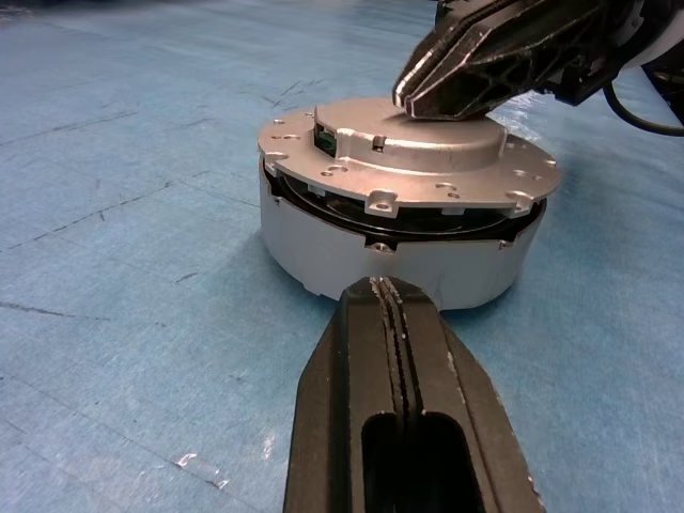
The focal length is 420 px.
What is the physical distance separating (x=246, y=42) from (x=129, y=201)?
0.332 meters

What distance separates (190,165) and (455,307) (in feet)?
0.480

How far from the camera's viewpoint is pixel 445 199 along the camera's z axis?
0.106m

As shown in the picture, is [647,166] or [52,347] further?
[647,166]

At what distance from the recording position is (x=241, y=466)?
0.094 m

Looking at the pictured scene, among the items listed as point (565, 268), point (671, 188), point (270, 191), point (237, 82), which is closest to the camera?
point (270, 191)

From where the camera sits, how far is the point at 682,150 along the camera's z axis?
290 mm

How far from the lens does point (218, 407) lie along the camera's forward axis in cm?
10.4

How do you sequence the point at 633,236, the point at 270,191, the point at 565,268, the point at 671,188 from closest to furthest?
the point at 270,191 < the point at 565,268 < the point at 633,236 < the point at 671,188

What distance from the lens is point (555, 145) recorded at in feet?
0.898

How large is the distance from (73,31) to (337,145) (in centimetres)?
44.4

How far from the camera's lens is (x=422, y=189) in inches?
4.28

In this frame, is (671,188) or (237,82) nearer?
(671,188)

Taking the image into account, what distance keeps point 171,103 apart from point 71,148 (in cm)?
8.2

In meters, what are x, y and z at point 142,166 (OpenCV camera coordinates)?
(-0.096, -0.045, 0.200)

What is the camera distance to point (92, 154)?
8.06 inches

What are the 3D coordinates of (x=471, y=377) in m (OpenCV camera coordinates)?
(0.020, 0.018, 0.065)

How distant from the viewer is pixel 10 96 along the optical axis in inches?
10.19

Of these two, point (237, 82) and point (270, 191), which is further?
point (237, 82)

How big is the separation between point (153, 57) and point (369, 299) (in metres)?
0.370

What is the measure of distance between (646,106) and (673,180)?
0.180m

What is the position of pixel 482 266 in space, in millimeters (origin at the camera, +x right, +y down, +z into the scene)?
(40, 2, 120)

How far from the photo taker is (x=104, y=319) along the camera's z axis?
12.3 cm
